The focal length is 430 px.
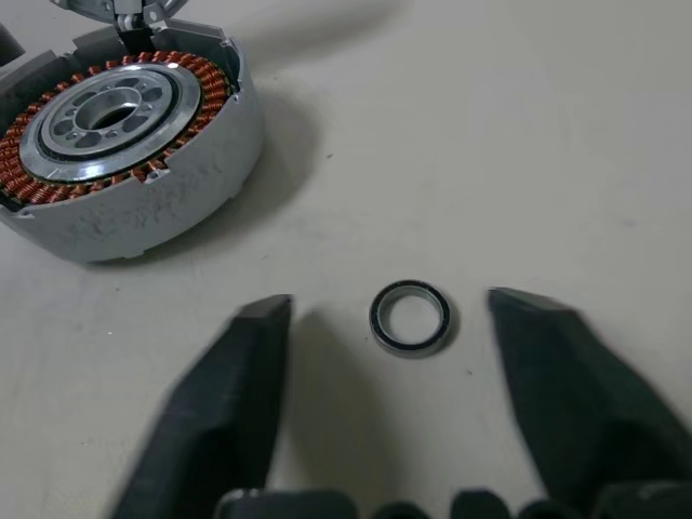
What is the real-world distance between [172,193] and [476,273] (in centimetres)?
8.7

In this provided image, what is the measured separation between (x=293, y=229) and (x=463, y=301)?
0.180ft

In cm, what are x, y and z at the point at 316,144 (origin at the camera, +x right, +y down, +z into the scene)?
(-0.9, -4.1, 15.4)

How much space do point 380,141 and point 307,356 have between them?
82 millimetres

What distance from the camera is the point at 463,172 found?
0.446 feet

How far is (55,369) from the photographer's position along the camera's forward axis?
11.4 cm

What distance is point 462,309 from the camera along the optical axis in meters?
0.109

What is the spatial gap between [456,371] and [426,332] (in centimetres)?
1.2

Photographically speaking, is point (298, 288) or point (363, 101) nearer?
point (298, 288)

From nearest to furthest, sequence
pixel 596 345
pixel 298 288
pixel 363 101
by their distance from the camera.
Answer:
pixel 596 345 → pixel 298 288 → pixel 363 101

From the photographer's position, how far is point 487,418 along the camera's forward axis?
0.092 meters

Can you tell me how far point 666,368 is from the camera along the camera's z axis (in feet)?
0.296

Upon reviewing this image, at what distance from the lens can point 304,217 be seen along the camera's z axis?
13.4 cm

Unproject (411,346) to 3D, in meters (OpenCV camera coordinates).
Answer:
(0.017, 0.021, 0.102)

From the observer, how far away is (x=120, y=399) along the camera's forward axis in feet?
0.348

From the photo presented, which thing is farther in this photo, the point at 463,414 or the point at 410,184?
the point at 410,184

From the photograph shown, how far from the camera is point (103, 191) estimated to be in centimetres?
10.9

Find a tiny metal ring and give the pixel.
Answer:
(410, 319)
